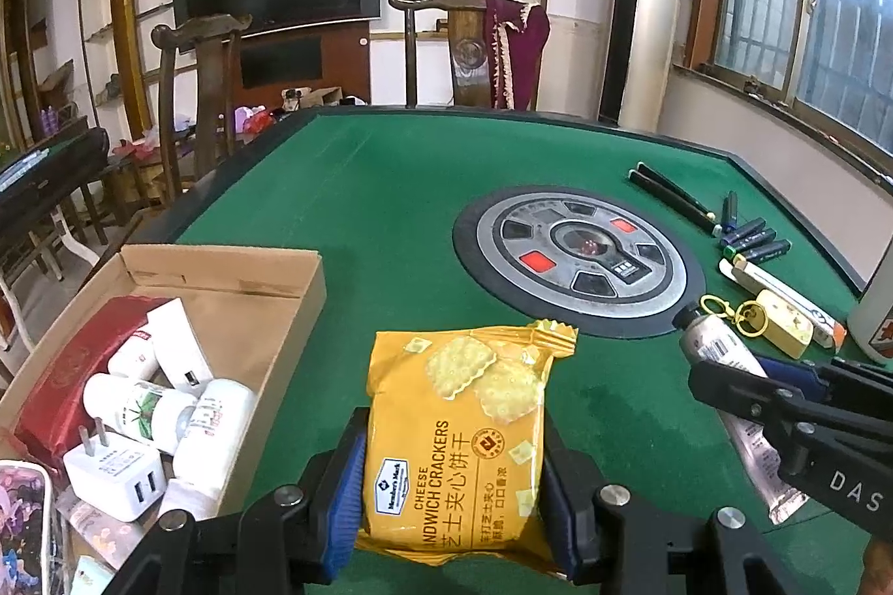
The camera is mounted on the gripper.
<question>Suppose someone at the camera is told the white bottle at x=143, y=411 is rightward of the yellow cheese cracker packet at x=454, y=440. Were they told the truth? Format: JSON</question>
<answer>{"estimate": "no"}</answer>
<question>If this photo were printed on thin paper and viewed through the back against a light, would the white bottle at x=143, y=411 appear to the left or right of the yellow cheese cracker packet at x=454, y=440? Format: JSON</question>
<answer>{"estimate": "right"}</answer>
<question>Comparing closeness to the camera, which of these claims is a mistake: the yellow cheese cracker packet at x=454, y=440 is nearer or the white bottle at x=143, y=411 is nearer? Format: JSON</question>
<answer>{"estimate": "the white bottle is nearer"}</answer>
